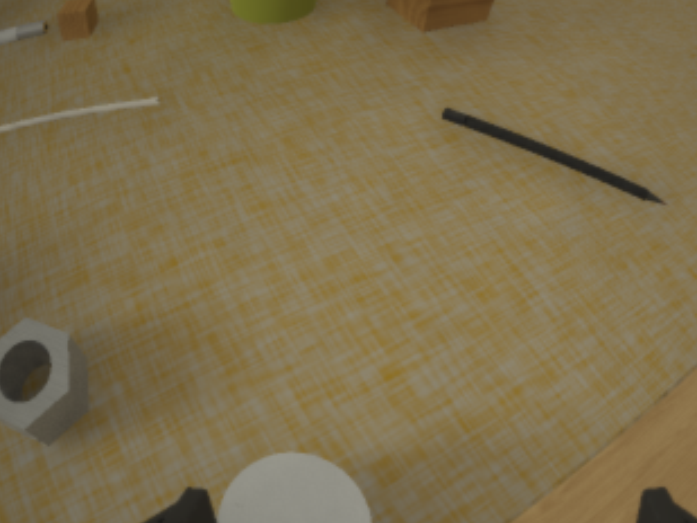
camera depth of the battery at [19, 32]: 31.6 cm.
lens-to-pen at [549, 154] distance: 27.6 cm.
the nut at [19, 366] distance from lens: 18.2 cm.
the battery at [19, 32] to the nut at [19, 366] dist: 26.8 cm.
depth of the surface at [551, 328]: 21.7 cm.
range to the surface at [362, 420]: 18.9 cm.
